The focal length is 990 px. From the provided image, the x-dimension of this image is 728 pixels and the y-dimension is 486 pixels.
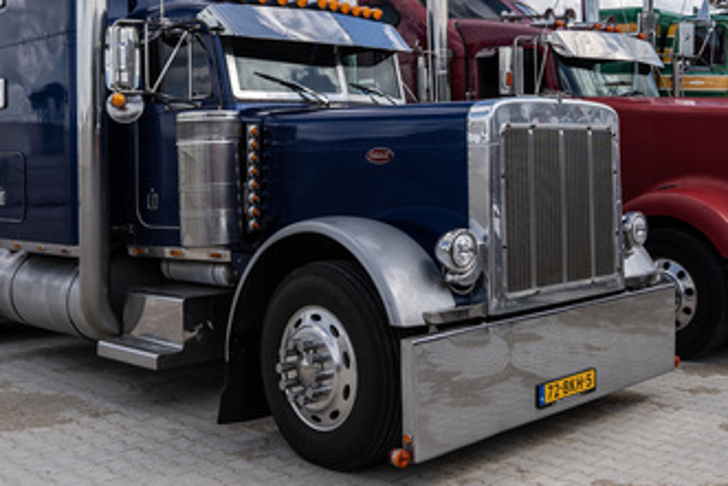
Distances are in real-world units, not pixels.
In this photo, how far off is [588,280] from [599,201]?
457mm

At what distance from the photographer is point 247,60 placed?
6014 millimetres

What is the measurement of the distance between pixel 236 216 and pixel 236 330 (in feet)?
2.39

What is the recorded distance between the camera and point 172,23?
19.7 feet

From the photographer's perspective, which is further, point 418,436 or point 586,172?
point 586,172

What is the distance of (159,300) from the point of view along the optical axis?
245 inches

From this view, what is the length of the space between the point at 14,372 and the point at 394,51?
3670 millimetres

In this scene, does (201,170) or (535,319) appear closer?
(535,319)

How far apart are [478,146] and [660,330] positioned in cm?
185

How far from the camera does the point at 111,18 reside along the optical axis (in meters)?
6.62

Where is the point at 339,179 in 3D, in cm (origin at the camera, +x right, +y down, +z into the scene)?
(-13, -35, 540)

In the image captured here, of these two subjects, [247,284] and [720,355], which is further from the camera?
[720,355]

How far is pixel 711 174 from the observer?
23.9 ft

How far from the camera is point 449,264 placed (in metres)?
4.62

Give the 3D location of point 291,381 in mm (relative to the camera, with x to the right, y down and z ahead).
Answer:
(-350, 679, 5065)

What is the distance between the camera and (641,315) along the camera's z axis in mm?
5586

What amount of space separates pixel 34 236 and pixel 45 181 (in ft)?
1.48

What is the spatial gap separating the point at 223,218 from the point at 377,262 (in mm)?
1475

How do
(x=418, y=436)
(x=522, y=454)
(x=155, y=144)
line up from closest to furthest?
(x=418, y=436), (x=522, y=454), (x=155, y=144)

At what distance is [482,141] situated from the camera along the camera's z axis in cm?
473

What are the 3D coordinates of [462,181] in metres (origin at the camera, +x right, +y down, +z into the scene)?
(0.48, -0.30, 4.82)

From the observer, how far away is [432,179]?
4953mm

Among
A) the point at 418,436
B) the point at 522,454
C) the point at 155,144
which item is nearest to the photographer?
the point at 418,436
